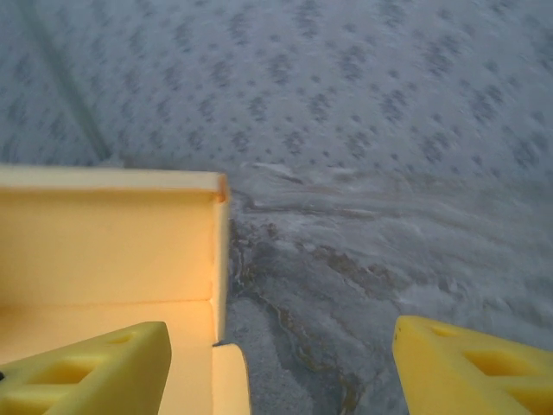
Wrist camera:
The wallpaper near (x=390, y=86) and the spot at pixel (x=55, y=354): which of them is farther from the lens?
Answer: wallpaper near (x=390, y=86)
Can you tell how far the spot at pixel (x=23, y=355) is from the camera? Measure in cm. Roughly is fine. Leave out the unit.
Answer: 20
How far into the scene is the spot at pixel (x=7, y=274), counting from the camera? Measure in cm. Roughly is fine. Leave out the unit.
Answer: 20
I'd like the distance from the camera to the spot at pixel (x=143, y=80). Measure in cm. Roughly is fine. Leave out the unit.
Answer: 67
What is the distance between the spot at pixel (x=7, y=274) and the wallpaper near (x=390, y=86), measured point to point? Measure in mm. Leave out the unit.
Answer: 472
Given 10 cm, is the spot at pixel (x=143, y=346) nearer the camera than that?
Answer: Yes.
